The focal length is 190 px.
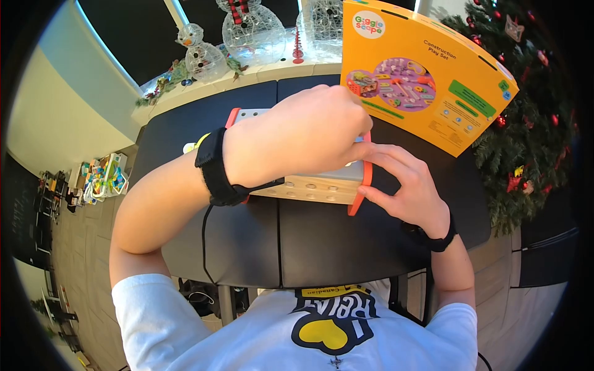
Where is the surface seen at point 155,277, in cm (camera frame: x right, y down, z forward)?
(-16.4, 11.3, 15.9)

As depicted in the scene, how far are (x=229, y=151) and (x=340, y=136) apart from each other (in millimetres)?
90

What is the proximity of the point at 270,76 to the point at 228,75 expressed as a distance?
0.314 meters

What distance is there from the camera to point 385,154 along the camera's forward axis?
23.0 cm

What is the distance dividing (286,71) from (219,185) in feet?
4.290

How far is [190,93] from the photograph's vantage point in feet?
4.147

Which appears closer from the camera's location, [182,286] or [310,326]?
[310,326]

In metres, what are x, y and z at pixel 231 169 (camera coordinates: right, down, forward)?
(-0.048, -0.009, 0.141)

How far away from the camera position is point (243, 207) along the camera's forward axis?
435mm

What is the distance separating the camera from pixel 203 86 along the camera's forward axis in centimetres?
122.2

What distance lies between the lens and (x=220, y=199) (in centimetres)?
15.1

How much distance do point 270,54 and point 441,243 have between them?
1.393 meters

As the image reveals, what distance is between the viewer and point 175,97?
51.54 inches

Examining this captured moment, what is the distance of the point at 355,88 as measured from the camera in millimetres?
424

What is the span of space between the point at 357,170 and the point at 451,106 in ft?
1.012

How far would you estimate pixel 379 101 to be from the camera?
420 mm

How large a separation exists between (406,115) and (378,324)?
1.542 ft

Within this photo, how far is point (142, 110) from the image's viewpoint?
1367 mm

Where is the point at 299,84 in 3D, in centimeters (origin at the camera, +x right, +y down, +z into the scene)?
(2.0, -34.6, 61.9)
